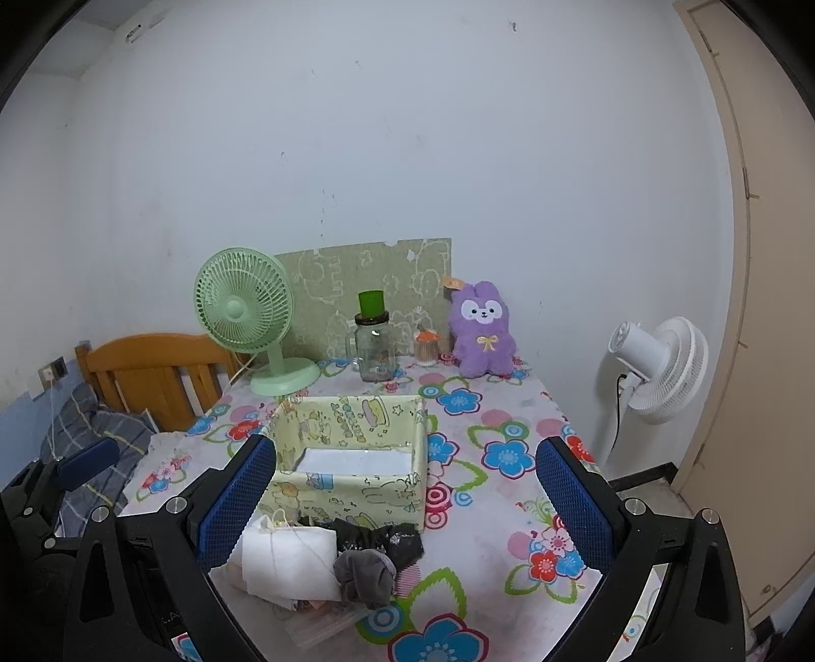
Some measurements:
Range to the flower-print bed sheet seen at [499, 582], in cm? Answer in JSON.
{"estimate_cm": 23.7}
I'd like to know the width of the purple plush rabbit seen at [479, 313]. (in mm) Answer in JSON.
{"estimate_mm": 122}
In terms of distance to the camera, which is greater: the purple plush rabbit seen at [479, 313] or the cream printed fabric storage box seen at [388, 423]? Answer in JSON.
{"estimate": "purple plush rabbit"}
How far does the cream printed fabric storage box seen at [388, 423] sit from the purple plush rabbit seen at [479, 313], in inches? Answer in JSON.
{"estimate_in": 13.8}
